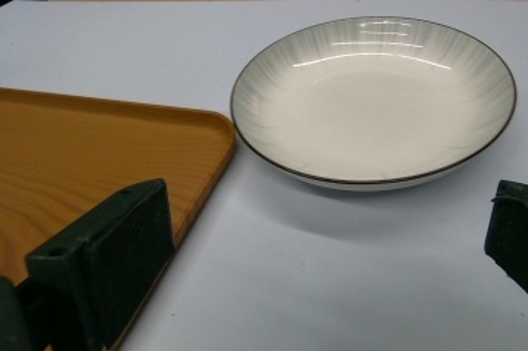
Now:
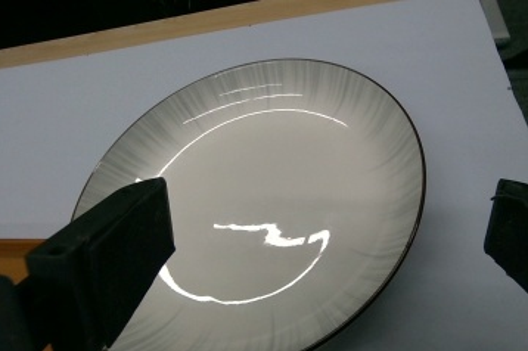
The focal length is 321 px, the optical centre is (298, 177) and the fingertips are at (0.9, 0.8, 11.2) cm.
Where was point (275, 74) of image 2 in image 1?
[392, 26]
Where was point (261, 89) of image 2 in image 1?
[376, 35]
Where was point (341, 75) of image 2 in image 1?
[448, 33]
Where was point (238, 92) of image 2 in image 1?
[356, 35]
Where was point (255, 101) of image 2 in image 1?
[370, 44]
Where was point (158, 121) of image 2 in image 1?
[292, 46]
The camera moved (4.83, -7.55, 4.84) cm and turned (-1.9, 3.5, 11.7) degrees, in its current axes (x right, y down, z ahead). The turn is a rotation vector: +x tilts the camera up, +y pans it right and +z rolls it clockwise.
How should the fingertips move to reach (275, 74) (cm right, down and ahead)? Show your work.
In image 1: (392, 26)
Lens distortion: small
Without the rotation = (392, 26) rotated by (1.9, -3.5, -11.7) degrees = (339, 1)
Shift in y = 1 - 74 = -73 px
Pixels from centre = 1 - 177 = -176 px
Depth = (focal length × move down - pixels from centre × move ahead) / shift = (321 × (-7.55) - (-176) × 4.84) / (-73) = (-2423.55 - (-851.84)) / (-73) = -1571.71 / (-73) = 21.5 cm
Right of the camera = (x - centre x) × depth / focal length = (275 - 298) × 21.5 / 321 = -1.5 cm
Down from the camera = (y - centre y) × depth / focal length = (74 - 177) × 21.5 / 321 = -6.9 cm
Offset = (right, down, depth) - fingertips = (-1.5, -6.9, 21.5) - (0.9, 0.8, 11.2) = (-2.4, -7.7, 10.3) cm
Between the fingers? no
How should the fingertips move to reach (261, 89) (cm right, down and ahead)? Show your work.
In image 1: (376, 35)
Lens distortion: small
Without the rotation = (376, 35) rotated by (1.9, -3.5, -11.7) degrees = (325, 13)
Shift in y = 13 - 89 = -76 px
Pixels from centre = 13 - 177 = -164 px
Depth = (focal length × move down - pixels from centre × move ahead) / shift = (321 × (-7.55) - (-164) × 4.84) / (-76) = (-2423.55 - (-793.76)) / (-76) = -1629.79 / (-76) = 21.4 cm
Right of the camera = (x - centre x) × depth / focal length = (261 - 298) × 21.4 / 321 = -2.5 cm
Down from the camera = (y - centre y) × depth / focal length = (89 - 177) × 21.4 / 321 = -5.9 cm
Offset = (right, down, depth) - fingertips = (-2.5, -5.9, 21.4) - (0.9, 0.8, 11.2) = (-3.4, -6.7, 10.2) cm
Between the fingers? no
